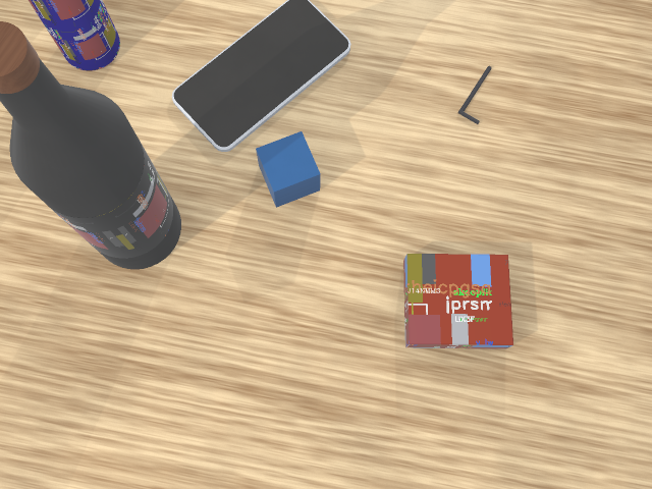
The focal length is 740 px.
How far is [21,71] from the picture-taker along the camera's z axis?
35.6 cm

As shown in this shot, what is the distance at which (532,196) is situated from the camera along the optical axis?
0.659 m

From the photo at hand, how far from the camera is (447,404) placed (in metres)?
0.610

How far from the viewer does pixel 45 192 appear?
1.480 feet

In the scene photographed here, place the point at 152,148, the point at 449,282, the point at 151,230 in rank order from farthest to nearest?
the point at 152,148
the point at 449,282
the point at 151,230

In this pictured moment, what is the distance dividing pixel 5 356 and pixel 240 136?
10.70 inches

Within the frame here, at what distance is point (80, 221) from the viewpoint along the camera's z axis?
0.498 metres

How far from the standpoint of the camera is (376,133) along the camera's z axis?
2.203 feet

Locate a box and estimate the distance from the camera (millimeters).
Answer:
[457,302], 606 millimeters

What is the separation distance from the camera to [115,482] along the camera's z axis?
590 millimetres

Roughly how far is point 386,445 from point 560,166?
0.951 feet

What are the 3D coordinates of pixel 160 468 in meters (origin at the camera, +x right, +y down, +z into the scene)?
(-0.132, 0.179, 0.593)

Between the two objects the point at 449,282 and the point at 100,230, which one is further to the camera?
the point at 449,282

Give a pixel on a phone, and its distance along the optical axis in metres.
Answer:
(261, 73), 0.676 metres

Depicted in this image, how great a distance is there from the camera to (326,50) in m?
0.683

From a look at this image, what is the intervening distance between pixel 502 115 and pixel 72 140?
0.402 m

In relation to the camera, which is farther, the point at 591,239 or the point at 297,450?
the point at 591,239

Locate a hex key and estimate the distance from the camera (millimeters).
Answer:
[472, 96], 679 millimeters

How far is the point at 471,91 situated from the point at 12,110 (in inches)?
16.78

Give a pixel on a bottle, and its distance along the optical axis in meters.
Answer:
(77,152), 0.430 meters

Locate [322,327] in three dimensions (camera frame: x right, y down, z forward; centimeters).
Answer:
(-0.3, 7.0, 62.5)
